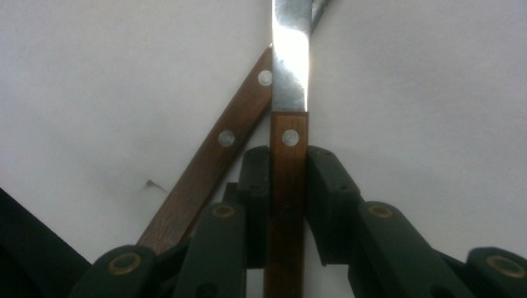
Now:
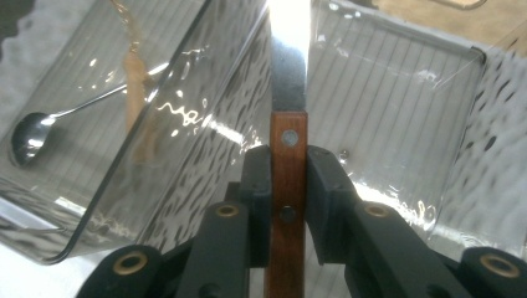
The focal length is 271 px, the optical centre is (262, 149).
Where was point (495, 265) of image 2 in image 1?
on the gripper
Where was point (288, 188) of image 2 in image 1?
moved
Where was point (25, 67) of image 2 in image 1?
out of view
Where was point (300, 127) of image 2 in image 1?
moved
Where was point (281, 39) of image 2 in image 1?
moved
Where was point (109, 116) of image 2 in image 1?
out of view
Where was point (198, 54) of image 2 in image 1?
out of view
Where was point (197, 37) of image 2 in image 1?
out of view
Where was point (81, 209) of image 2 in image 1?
out of view
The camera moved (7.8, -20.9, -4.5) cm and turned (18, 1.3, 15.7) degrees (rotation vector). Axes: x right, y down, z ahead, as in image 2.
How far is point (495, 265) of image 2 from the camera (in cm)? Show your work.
Match in image 1: it moves with the camera, so can't triangulate
Depth by eye ~ 5.3 cm
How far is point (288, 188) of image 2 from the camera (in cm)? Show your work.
Match in image 1: it moved, so can't triangulate
Depth by eye ~ 8.6 cm
